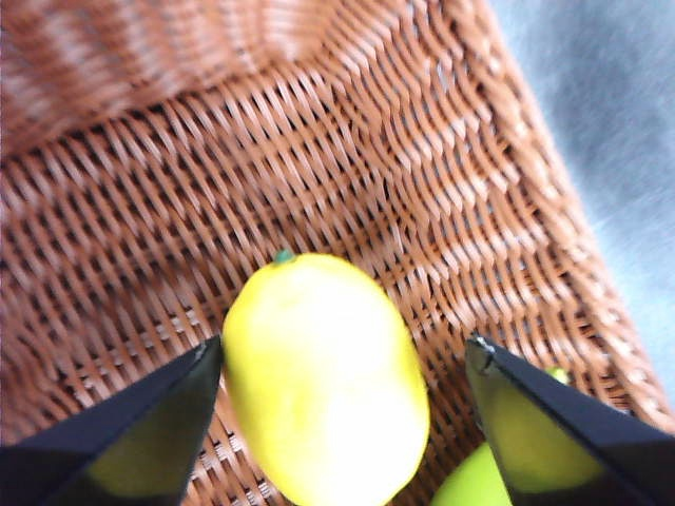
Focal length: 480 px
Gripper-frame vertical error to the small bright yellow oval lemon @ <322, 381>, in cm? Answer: down by 0.1
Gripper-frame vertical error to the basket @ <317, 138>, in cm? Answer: up by 4.9
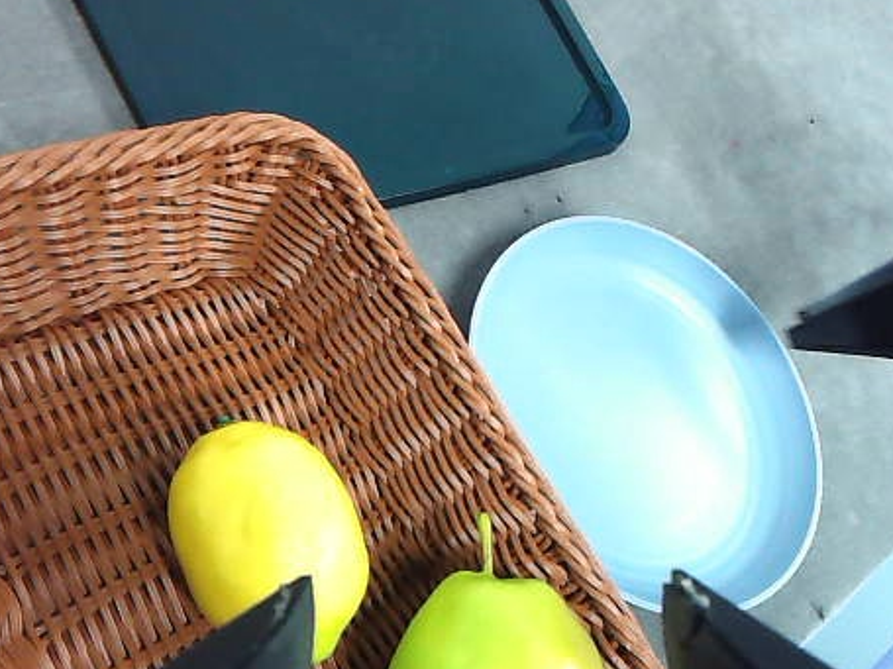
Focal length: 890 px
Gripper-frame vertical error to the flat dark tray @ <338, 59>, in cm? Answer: up by 8.5
